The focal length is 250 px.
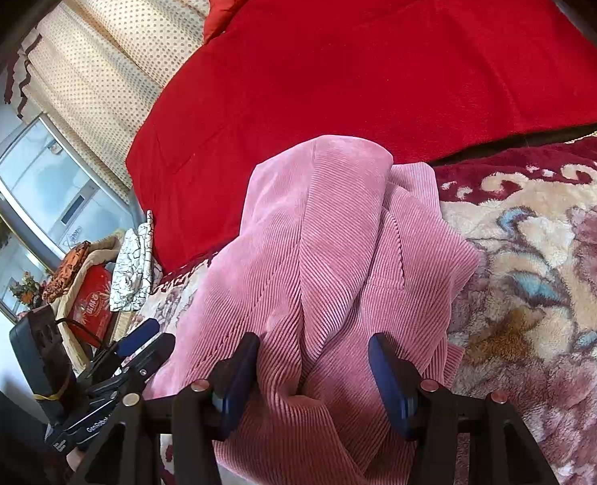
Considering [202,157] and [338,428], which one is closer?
[338,428]

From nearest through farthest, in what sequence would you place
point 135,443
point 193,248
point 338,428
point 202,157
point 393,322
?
point 135,443, point 338,428, point 393,322, point 202,157, point 193,248

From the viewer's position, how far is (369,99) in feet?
1.036

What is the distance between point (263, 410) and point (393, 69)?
409mm

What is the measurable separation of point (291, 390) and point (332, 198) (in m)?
0.111

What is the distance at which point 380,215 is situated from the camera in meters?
0.153

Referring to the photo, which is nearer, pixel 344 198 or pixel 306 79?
pixel 344 198

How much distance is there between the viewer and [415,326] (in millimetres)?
104

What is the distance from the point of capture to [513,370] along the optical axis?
0.286 ft

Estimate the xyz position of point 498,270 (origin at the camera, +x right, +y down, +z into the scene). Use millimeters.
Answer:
(145, 15, 136)

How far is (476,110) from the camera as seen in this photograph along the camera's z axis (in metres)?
0.228

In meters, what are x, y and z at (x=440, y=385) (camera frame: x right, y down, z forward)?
(0.049, 0.049, 0.065)

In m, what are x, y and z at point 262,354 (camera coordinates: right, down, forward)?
(-0.017, 0.050, 0.104)

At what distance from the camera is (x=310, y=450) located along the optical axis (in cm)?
7.2

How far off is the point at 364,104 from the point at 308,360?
1.159ft

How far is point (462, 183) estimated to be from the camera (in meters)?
0.220

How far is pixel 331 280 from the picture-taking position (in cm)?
12.3

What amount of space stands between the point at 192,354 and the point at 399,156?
0.334 meters

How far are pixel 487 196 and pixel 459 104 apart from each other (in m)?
0.152

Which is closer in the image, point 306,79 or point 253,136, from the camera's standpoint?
point 306,79

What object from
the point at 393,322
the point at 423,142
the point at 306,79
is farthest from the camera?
the point at 306,79

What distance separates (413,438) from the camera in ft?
0.173

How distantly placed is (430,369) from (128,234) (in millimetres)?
1050
